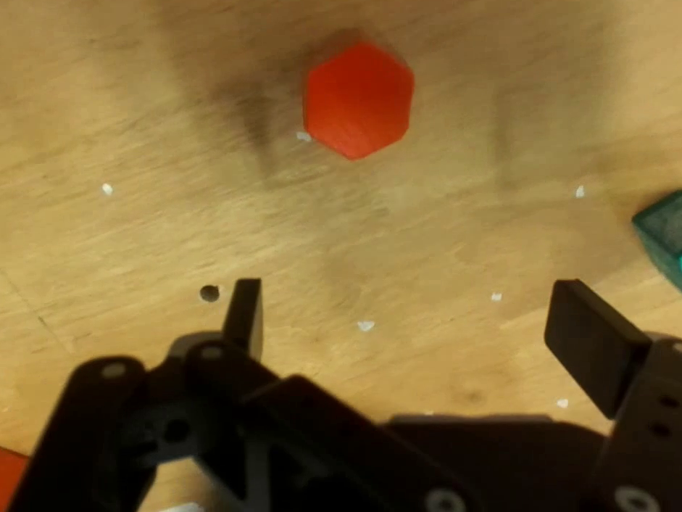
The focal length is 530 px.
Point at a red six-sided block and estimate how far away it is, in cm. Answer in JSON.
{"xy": [361, 99], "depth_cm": 17.5}
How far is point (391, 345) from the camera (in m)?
0.268
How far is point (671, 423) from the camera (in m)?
0.086
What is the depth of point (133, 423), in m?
0.099
